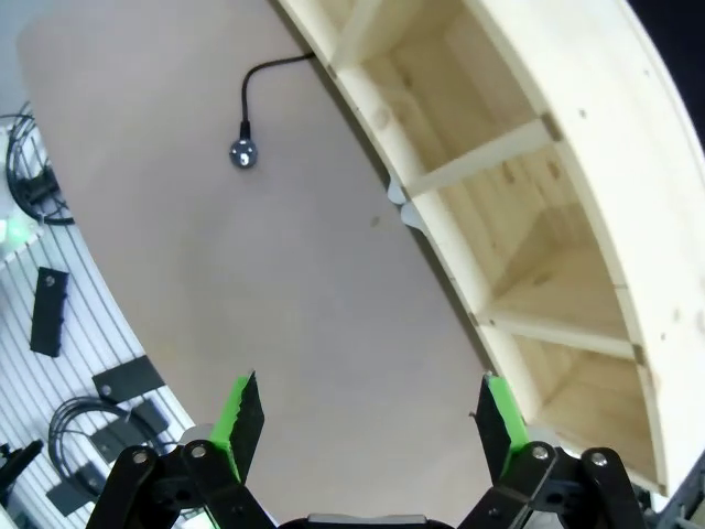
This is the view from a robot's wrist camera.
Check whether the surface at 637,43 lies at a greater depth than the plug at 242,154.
no

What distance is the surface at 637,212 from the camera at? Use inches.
Roughly 9.5 in.

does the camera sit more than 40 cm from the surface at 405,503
yes

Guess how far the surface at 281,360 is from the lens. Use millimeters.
517 mm or so.

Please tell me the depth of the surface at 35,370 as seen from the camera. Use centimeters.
Roughly 53.7 cm from the viewpoint.

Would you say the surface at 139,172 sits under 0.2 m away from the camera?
no

